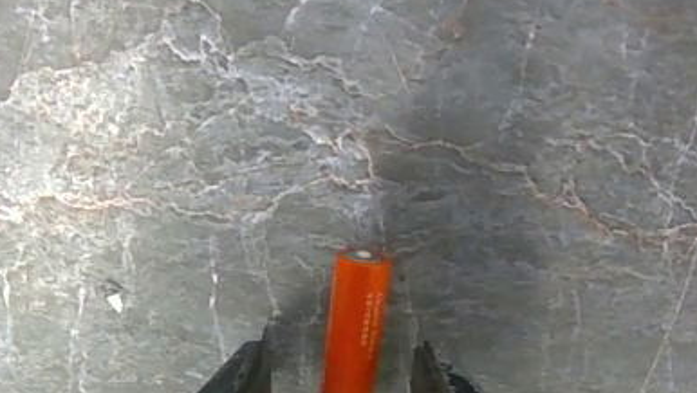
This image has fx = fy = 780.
Operator: Guess how far the spot at (486, 384) is from the lens. Give it in inches.
Robot: I'd say 5.9 in.
Operator: From the spot at (56, 60), how far is the spot at (499, 4) in inches?
Robot: That's roughly 3.1 in.
Operator: What's the depth to the spot at (499, 4) in inches?
Robot: Looks like 5.4 in.
